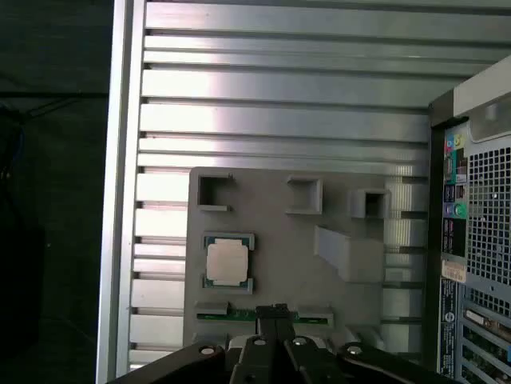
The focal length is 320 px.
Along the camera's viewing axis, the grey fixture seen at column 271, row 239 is 0.351 metres out.
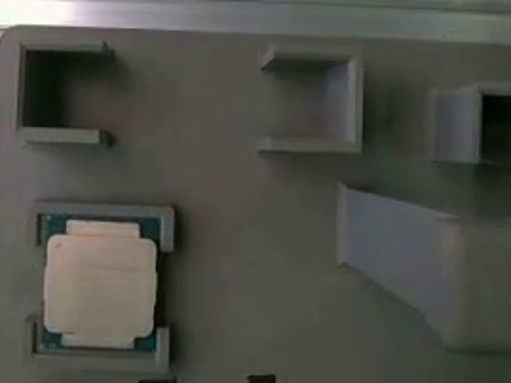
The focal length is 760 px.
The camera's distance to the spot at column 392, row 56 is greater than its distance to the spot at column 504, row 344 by 0.135 metres.
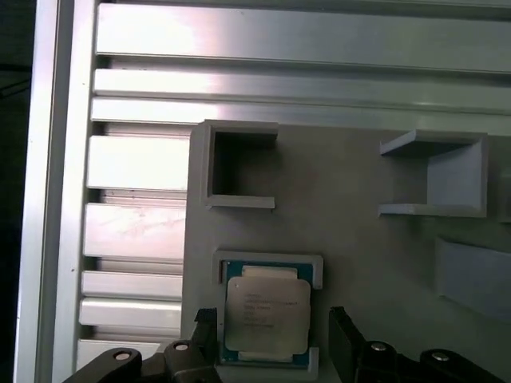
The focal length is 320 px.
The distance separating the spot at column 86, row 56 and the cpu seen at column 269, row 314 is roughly 0.181 metres.
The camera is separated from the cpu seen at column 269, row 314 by 0.162 metres.
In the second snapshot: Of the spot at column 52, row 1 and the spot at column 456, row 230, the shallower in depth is the spot at column 456, row 230.
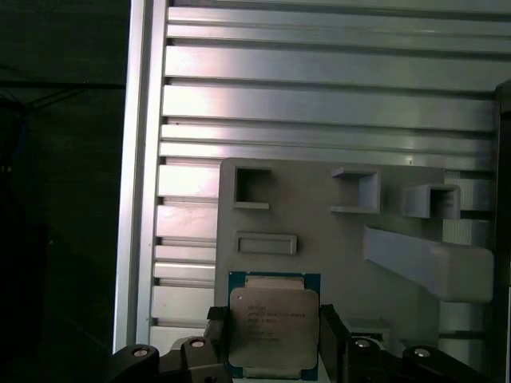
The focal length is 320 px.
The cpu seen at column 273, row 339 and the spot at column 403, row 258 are 0.127 metres apart.
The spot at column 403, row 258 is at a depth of 0.226 metres.
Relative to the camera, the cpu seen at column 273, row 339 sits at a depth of 0.149 metres.
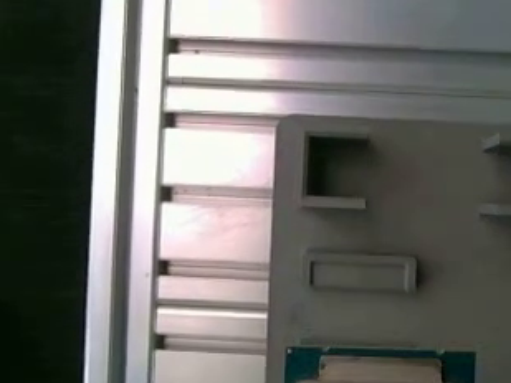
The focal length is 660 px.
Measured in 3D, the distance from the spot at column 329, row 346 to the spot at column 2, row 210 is 1.067 metres.
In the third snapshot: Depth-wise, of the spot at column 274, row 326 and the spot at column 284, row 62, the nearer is the spot at column 274, row 326.
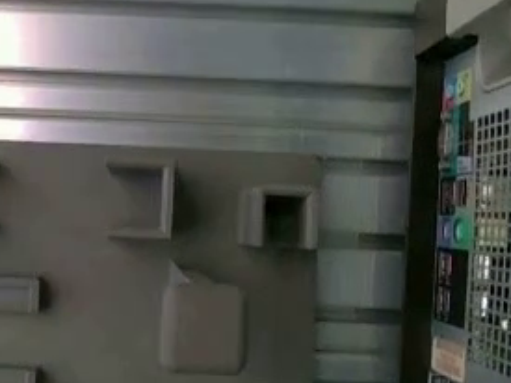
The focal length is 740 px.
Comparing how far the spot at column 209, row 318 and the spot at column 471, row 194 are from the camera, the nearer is the spot at column 209, row 318.
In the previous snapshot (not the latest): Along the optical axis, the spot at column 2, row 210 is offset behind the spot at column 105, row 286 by 0.911 metres.
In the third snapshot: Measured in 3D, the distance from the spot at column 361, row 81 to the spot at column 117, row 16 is 0.151 metres.
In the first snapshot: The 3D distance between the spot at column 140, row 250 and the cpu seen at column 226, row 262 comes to 0.104 metres.
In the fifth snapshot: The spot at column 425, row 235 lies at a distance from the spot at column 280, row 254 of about 0.077 metres.
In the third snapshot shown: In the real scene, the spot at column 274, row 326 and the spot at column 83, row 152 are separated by 0.147 metres, point to point.
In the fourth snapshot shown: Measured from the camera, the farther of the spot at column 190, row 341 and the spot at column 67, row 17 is the spot at column 67, row 17.
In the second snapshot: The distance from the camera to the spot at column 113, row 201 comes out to 0.304 metres.
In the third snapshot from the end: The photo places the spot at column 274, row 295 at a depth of 0.151 metres.
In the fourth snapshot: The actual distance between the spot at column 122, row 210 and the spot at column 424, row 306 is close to 0.310 metres.
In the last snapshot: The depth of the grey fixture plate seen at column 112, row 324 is 0.379 metres.
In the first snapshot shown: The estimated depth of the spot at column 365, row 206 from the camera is 0.314 metres.
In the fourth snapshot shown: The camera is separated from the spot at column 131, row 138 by 0.313 metres.
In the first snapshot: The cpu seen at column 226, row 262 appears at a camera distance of 0.336 metres.
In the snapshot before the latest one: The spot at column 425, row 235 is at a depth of 0.336 metres.
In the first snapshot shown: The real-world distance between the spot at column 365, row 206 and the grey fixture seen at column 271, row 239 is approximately 0.105 metres.
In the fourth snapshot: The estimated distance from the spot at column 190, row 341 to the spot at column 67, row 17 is 1.468 metres.
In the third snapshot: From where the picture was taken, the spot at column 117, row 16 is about 0.188 metres away.
